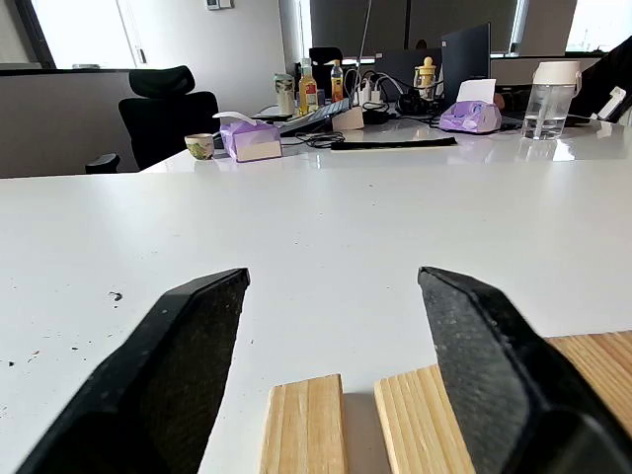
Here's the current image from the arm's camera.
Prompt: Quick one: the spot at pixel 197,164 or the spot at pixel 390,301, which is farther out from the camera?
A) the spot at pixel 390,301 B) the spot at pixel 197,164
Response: B) the spot at pixel 197,164

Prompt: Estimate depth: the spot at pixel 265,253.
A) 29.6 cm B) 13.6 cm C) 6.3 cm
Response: A) 29.6 cm

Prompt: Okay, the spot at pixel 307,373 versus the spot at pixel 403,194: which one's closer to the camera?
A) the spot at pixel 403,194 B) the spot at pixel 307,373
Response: B) the spot at pixel 307,373

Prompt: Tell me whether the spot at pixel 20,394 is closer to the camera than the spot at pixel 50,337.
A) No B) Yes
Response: B) Yes

